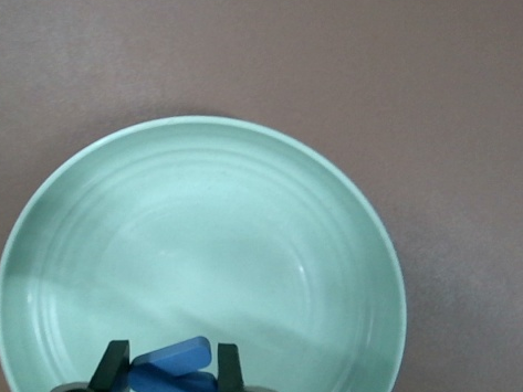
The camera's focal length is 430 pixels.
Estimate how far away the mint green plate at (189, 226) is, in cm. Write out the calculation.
Physical span ≈ 18.9 cm
Opposite edges: (2, 259), (401, 274)
Span in pixels = √((401 − 2)² + (274 − 259)²) = 399 px
Distance = focal length × physical span / span in pixels = 430 × 18.9 / 399 = 20.4 cm
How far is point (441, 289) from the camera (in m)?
0.228
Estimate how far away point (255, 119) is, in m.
0.219
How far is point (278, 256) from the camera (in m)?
0.223
